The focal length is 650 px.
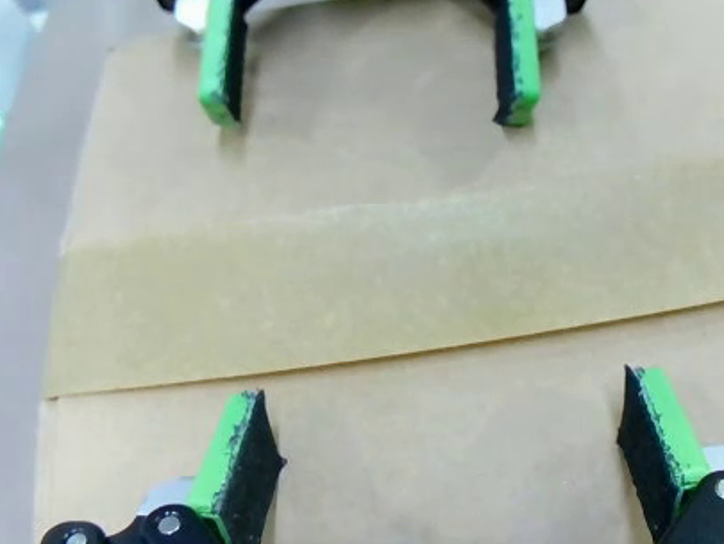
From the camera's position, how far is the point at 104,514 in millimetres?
150

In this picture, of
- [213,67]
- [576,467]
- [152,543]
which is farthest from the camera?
[213,67]

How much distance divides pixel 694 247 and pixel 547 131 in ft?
0.189

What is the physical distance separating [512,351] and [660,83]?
106 millimetres

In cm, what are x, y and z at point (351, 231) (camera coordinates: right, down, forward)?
(-0.3, -1.1, 18.5)

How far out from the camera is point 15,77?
1.999ft

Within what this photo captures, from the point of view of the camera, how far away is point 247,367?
0.553ft

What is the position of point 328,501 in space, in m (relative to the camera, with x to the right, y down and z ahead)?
(-0.008, 0.053, 0.145)

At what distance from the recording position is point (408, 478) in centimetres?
14.5

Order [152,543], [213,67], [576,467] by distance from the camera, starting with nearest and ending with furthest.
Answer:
[152,543]
[576,467]
[213,67]

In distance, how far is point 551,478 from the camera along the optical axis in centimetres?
13.8

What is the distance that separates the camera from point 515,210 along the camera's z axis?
0.178m

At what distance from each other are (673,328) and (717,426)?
0.093 ft

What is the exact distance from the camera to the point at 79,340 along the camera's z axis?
0.178 m

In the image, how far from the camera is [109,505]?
5.99 inches

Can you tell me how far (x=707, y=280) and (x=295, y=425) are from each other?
113mm

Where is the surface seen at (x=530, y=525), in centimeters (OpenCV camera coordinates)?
(3.6, 5.6, 13.3)

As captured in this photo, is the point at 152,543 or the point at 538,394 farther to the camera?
the point at 538,394

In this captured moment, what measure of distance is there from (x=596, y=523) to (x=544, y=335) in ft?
0.162

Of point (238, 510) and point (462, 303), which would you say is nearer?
point (238, 510)

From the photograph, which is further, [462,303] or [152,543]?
[462,303]

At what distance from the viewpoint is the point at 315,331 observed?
0.560 ft

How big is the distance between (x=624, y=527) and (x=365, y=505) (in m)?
0.059
